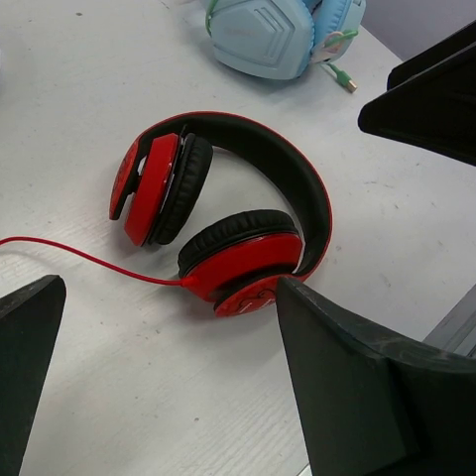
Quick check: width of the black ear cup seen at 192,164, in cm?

2.0 cm, roughly.

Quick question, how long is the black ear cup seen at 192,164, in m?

0.079 m or so.

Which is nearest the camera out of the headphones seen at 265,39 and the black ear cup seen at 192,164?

Should be the black ear cup.

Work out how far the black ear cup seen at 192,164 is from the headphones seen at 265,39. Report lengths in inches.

Estimated: 8.6 in.

